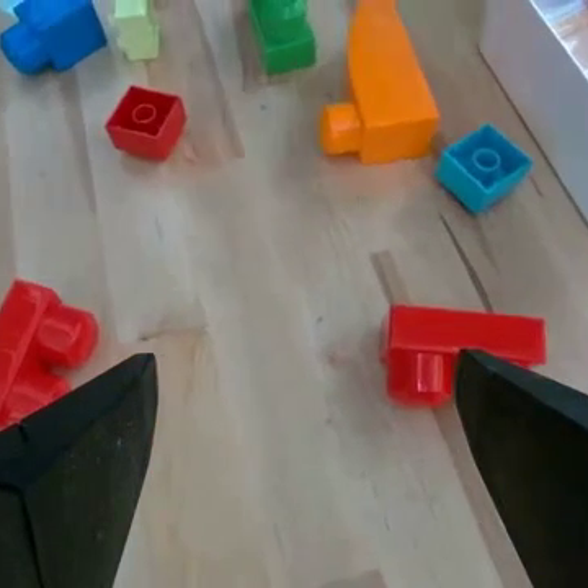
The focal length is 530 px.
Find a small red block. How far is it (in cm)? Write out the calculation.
Position in the image: (146, 123)
Edges: (112, 114), (182, 132)
Span in pixels = sqrt((182 - 112)**2 + (132 - 114)**2) = 72 px
Real span ~ 3.9 cm
Depth = focal length * real span / span in pixels = 530 * 3.9 / 72 = 28.7 cm
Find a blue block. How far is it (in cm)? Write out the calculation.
Position in the image: (484, 165)
Edges: (454, 195), (509, 140)
Span in pixels = sqrt((509 - 454)**2 + (195 - 140)**2) = 78 px
Real span ~ 3.8 cm
Depth = focal length * real span / span in pixels = 530 * 3.8 / 78 = 25.8 cm
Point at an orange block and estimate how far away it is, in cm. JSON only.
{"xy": [381, 128], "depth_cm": 26.8}
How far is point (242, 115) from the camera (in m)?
0.315
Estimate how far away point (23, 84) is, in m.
0.336
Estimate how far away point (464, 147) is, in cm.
26.9
